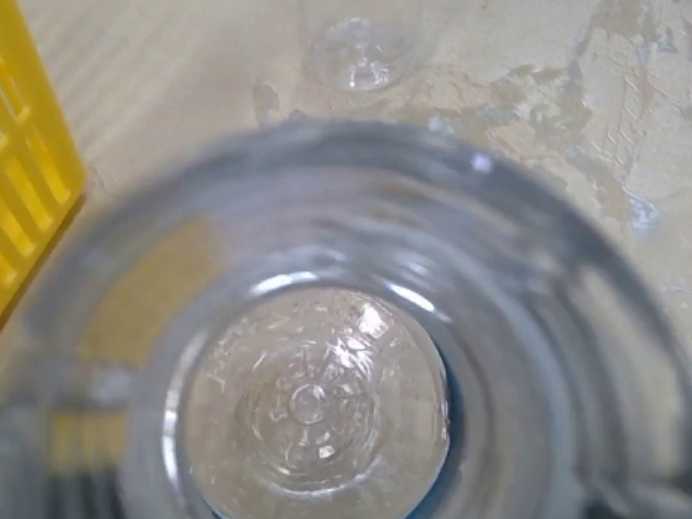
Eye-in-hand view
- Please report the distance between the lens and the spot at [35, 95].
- ~218 millimetres.
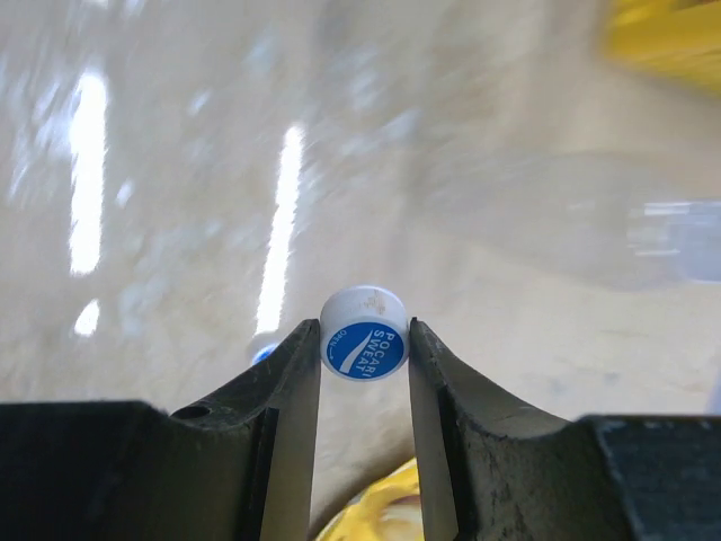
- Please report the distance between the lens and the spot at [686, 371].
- ~494 millimetres.
